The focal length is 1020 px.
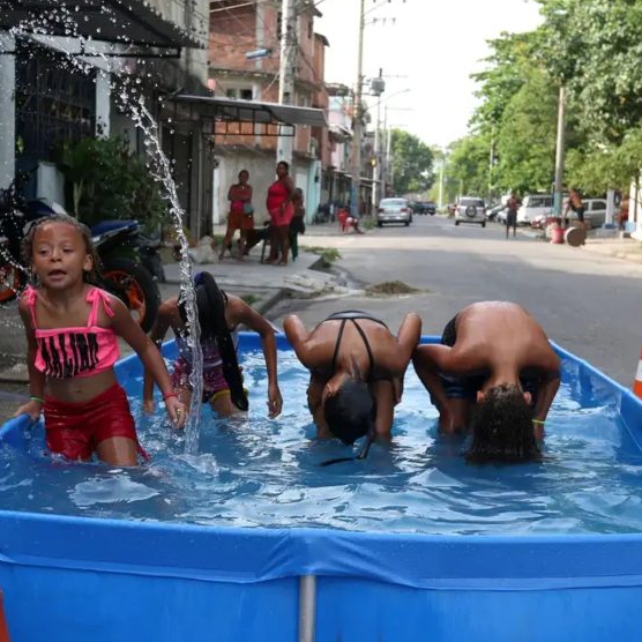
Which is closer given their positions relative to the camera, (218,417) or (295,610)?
(295,610)

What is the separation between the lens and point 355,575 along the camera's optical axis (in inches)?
111

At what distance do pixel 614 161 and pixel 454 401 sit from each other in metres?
26.2

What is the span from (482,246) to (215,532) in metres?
28.5

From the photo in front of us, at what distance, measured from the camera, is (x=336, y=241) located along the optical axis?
33202 millimetres

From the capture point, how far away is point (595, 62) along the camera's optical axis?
2728 cm

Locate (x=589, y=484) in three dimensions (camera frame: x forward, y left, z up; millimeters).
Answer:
(4927, -1293, -787)

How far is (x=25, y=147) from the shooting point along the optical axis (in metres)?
13.0

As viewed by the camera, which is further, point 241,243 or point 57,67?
point 241,243

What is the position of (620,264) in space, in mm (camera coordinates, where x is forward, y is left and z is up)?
(23914, -7012, 1310)

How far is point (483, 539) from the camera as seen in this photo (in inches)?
110

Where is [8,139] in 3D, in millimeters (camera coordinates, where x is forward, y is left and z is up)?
(12056, 3688, 2147)

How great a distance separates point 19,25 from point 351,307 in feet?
17.8

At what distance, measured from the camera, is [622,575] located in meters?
2.88

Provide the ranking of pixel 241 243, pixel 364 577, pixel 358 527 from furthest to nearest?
1. pixel 241 243
2. pixel 358 527
3. pixel 364 577

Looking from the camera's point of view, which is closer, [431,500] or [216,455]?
[431,500]

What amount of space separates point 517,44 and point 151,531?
189 ft

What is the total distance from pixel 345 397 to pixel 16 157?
9166 mm

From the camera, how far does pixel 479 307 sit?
5461mm

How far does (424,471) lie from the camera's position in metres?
5.08

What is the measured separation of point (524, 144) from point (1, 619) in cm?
5790

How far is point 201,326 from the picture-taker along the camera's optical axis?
5.80 m

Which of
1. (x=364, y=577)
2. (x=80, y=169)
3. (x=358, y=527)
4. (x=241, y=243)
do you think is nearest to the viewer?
(x=364, y=577)
